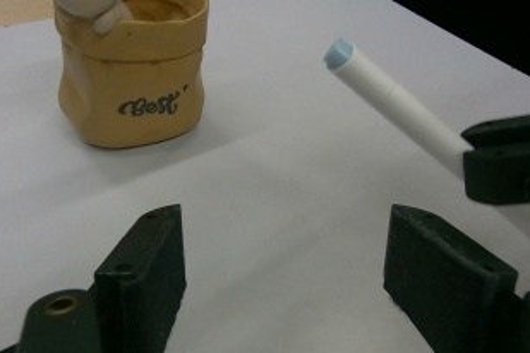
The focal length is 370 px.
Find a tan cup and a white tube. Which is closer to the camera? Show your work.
Tan cup: at (131, 89), depth ≈ 19.1 cm
White tube: at (350, 64), depth ≈ 13.8 cm
Depths: 13.8 < 19.1
Closer: white tube
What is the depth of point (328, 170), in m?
0.24
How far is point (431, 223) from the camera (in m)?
0.08
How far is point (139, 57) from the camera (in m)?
0.18
